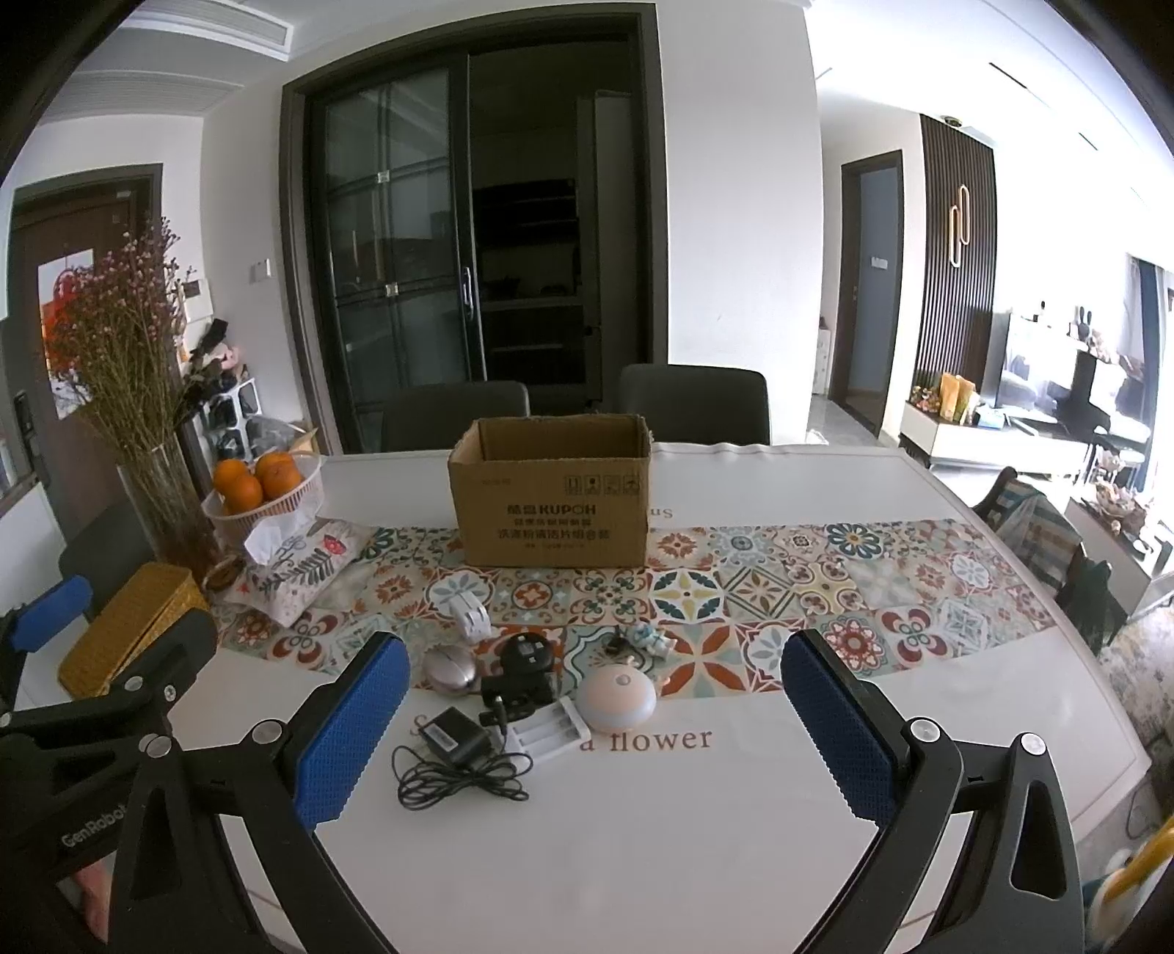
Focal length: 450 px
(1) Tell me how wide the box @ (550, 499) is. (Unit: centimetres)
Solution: 23.5
